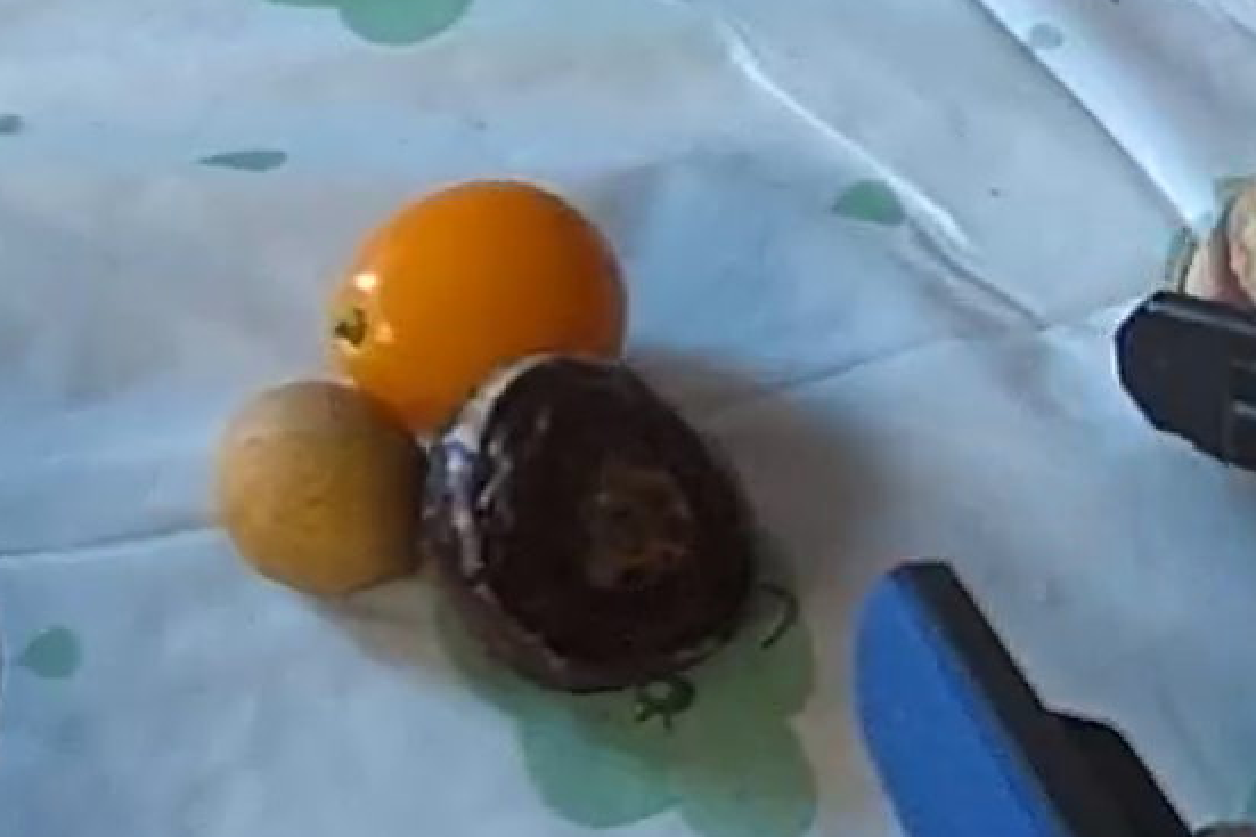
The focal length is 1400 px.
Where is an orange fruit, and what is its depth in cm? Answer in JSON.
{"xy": [477, 297], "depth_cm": 16.7}
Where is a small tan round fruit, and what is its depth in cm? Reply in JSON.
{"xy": [322, 486], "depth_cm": 15.8}
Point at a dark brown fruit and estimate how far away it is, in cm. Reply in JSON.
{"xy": [591, 521], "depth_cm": 14.8}
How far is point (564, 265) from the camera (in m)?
0.172
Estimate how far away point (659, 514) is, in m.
0.151
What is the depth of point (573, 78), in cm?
24.3
